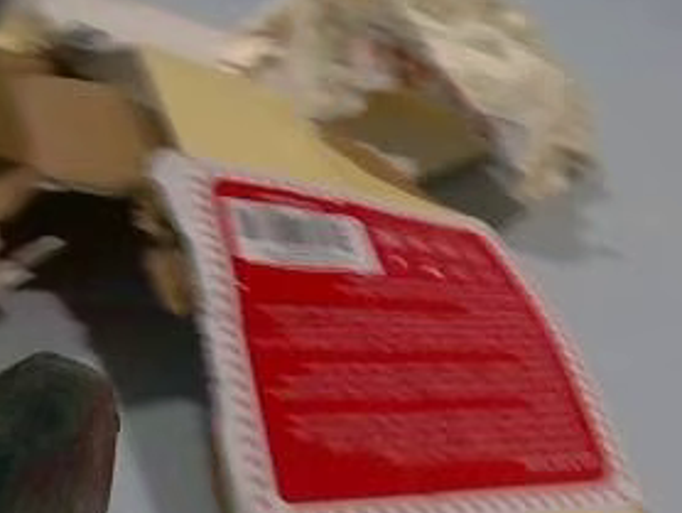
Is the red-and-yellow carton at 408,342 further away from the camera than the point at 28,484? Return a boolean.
True
